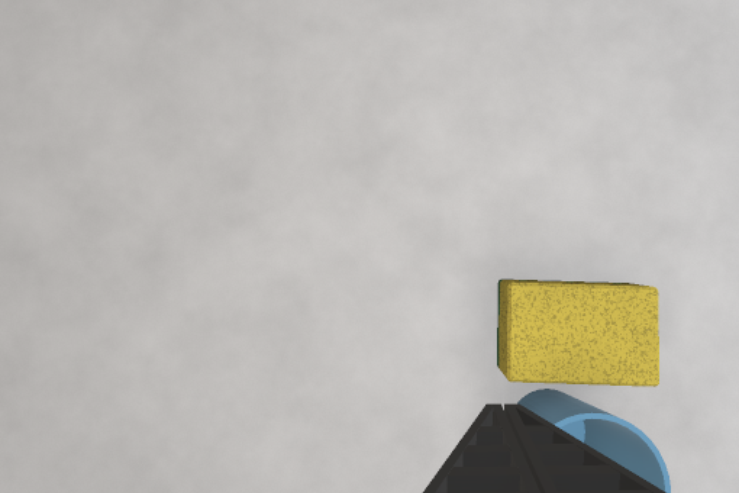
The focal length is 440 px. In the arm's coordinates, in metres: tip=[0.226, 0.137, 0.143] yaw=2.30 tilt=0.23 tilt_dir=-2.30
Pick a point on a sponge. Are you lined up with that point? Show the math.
Sponge: at (578, 332)
Where the gripper would land: (441, 308)
Offset right in the image ≈ 0.084 m
Offset up in the image ≈ -0.011 m
Image right, in the arm's axes = (cos(yaw), sin(yaw)) = (cos(2.30), sin(2.30)) = (-0.666, 0.746)
Image up, in the arm's axes = (-sin(yaw), cos(yaw)) = (-0.746, -0.666)
Move = offset right × image right + offset up × image up = 0.084 × (-0.666, 0.746) + (-0.011) × (-0.746, -0.666) = (-0.048, 0.070) m
New position = tip + move = (0.226, 0.137) + (-0.048, 0.070) = (0.178, 0.207) m
Distance to move = √((-0.048)² + 0.070²) = 0.085 m
Lined up (within 0.02 m)? 0.085 ≥ 0.02, so no
